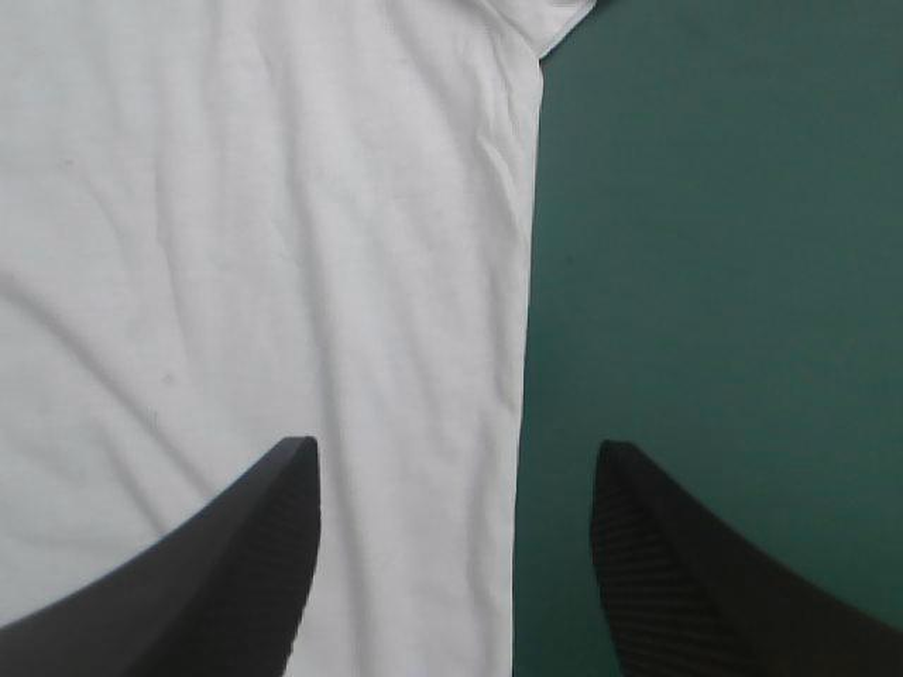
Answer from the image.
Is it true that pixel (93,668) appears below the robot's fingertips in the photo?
yes
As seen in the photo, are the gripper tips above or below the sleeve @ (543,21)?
below
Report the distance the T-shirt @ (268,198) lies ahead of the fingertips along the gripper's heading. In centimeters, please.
17 centimeters
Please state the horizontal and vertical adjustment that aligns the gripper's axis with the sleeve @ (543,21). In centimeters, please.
4 centimeters right and 8 centimeters up
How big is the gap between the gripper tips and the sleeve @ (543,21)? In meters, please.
0.22 meters
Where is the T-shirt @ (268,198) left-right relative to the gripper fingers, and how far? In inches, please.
3 inches left
